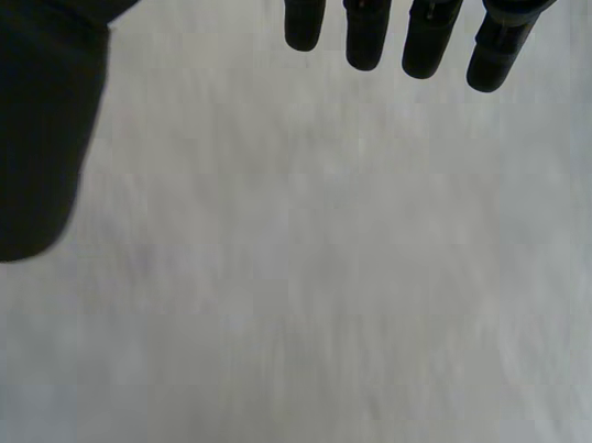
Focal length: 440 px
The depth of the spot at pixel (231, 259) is twenty-one inches.
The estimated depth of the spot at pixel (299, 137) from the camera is twenty-one inches.
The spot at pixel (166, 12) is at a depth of nineteen inches.
